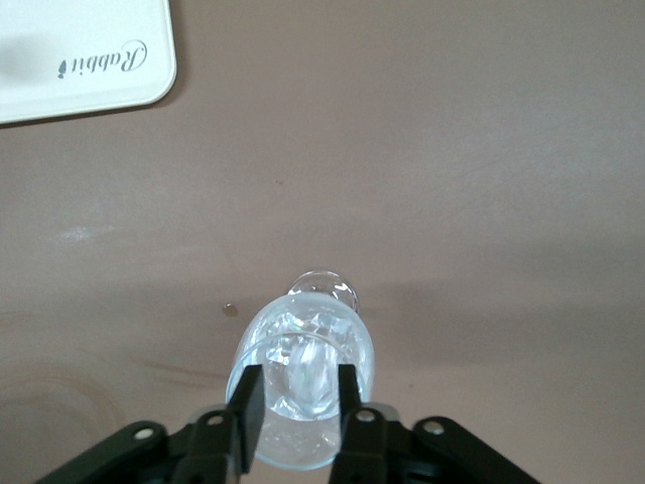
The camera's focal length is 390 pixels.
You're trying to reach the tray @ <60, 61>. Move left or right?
left
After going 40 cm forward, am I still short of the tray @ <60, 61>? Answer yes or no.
No
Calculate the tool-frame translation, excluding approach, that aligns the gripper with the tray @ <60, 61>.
Left: 23.8 cm, then up: 20.8 cm
